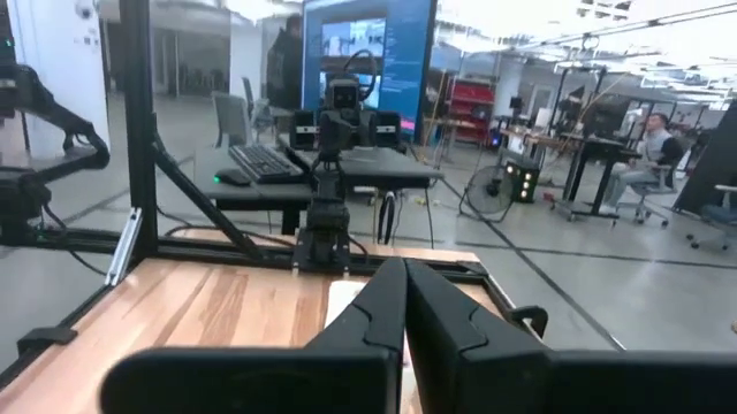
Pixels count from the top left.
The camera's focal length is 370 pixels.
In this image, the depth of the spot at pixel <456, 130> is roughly 525 centimeters.
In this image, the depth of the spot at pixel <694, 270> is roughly 358 centimeters.
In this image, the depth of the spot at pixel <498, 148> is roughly 527 centimeters.
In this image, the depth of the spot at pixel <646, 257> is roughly 378 centimeters.
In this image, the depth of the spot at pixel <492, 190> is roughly 430 centimeters.
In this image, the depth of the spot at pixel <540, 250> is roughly 357 centimeters.
